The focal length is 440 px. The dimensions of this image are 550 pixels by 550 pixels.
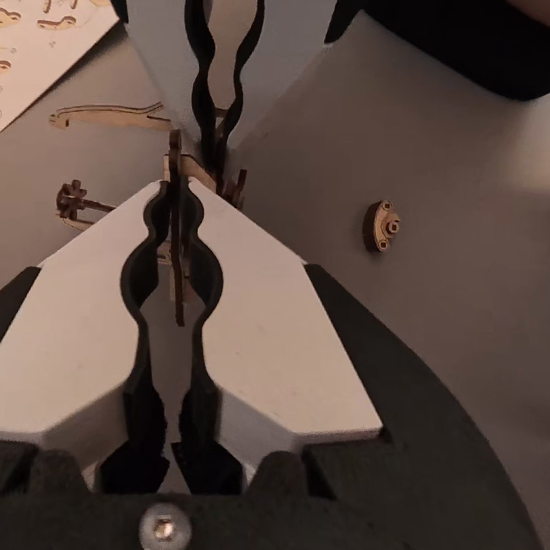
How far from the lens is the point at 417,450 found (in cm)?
7.1

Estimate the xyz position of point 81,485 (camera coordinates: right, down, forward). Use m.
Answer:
(-0.026, 0.027, 0.057)

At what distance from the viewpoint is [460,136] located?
0.32m

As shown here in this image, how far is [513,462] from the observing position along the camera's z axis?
329 mm

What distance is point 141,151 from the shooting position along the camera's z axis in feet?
0.76

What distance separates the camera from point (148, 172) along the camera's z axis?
23.4cm

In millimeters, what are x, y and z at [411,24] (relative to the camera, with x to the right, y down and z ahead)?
(84, -165, 295)

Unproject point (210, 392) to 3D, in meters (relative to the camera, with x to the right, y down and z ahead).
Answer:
(-0.011, 0.018, 0.073)

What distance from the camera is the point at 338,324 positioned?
0.09 metres

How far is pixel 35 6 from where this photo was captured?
20.1 cm

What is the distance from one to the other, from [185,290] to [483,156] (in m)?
0.22

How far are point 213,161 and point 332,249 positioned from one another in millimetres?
135

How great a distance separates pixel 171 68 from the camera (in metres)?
0.13

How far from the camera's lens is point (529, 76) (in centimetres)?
32.7

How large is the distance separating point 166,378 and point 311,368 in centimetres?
17.8
